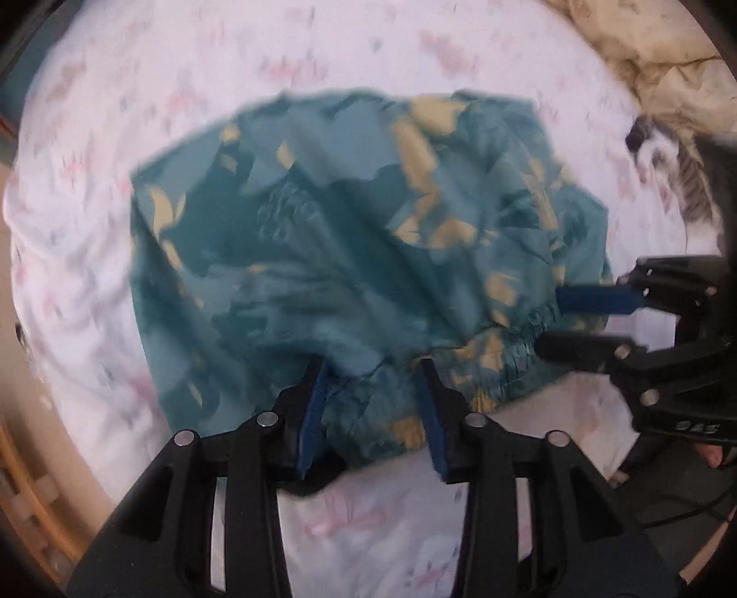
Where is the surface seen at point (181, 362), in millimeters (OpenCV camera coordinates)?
(-92, 33, 114)

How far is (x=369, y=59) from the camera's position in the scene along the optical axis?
6.56 inches

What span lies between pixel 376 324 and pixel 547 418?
159mm

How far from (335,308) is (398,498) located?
0.118 metres

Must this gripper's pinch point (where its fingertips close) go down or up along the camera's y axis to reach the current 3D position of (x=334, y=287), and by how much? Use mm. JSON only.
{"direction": "up", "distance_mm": 38}

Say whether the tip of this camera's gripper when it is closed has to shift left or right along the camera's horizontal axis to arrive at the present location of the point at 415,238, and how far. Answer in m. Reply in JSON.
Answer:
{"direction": "right", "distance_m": 0.020}

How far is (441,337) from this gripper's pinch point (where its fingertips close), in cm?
3.7

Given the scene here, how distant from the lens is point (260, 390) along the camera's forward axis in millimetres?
121

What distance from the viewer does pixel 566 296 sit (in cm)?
14.1

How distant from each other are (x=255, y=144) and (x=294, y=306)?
78 millimetres

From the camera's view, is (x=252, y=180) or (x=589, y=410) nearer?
(x=252, y=180)

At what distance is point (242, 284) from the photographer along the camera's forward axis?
0.113 m

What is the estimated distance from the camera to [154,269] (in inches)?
4.49

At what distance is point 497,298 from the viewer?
0.435 feet

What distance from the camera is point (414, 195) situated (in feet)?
0.404

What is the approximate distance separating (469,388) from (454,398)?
4.8 cm

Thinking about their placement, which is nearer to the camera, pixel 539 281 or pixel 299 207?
pixel 299 207

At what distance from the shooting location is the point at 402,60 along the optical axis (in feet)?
0.567

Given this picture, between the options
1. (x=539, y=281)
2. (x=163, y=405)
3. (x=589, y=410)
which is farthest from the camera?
(x=589, y=410)

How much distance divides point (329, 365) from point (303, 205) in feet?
0.230

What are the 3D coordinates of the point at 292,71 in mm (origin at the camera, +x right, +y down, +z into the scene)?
(-56, -163, 153)

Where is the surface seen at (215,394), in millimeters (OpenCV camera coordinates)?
(-75, 49, 118)

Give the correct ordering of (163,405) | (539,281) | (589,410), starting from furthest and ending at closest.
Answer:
(589,410)
(539,281)
(163,405)

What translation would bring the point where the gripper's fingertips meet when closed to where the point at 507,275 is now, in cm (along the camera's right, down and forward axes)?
(7.2, -4.5, 0.5)

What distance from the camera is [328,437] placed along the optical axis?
0.122 metres

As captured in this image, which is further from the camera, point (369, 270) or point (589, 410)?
point (589, 410)

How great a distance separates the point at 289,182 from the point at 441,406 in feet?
0.352
